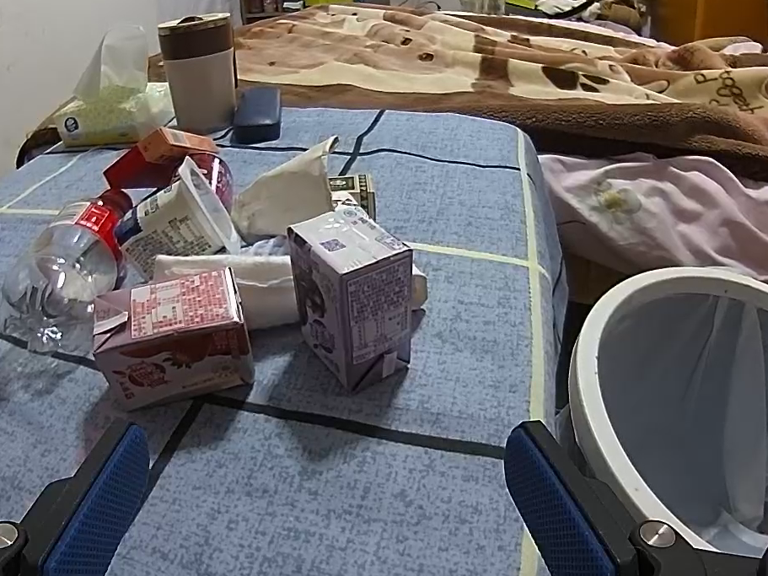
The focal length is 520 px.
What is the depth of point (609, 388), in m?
0.293
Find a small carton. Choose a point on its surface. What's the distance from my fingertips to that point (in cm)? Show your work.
Where the fingertips would meet: pixel (324, 436), depth ≈ 12.9 cm
Small carton: pixel (350, 271), depth ≈ 21.2 cm
Ahead = object depth - fingertip depth = 21.2 - 12.9 = 8.3 cm
Right of the fingertips ≈ 1.1 cm
Down from the fingertips ≈ -4.5 cm
Straight-line distance = √(ahead² + right² + down²) = √(8.3² + 1.1² + (-4.5)²) = 9.5 cm
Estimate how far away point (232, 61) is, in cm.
56.3
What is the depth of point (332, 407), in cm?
24.3
